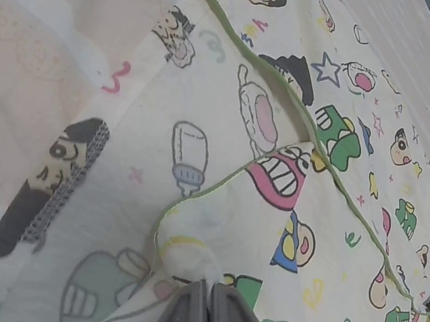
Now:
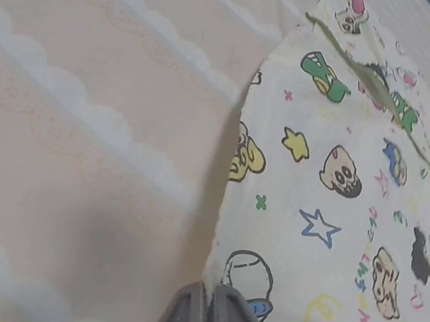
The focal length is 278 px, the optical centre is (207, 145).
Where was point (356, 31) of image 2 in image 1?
[279, 2]
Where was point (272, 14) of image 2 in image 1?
out of view
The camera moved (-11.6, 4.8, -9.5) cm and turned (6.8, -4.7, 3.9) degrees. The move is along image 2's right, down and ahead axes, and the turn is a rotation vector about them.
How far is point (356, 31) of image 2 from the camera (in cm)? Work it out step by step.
Same point in image 1: (279, 2)
Lens distortion: too large to triangulate
Estimated depth ≈ 29.8 cm
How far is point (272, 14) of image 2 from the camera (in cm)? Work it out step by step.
Same point in image 1: out of view, so can't triangulate
Estimated depth ≈ 23.3 cm
